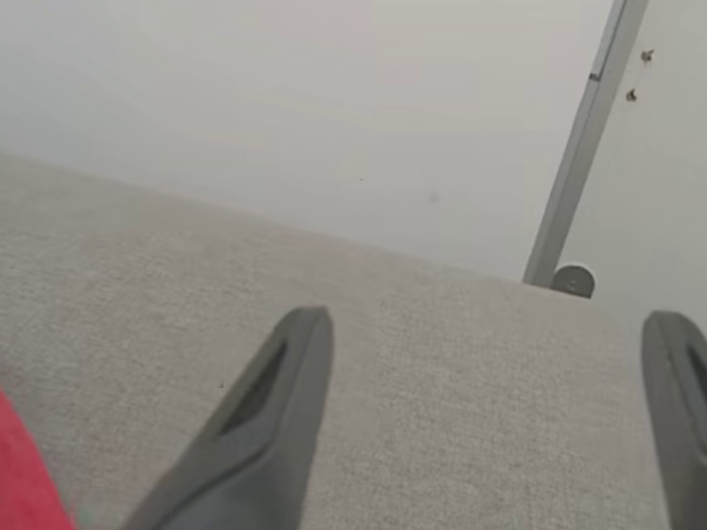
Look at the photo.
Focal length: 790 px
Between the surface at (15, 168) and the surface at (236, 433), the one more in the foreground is the surface at (236, 433).
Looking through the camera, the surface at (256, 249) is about 0.449 metres away.
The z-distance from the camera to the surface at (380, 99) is 0.680 metres.
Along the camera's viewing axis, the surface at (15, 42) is 0.716 metres out.
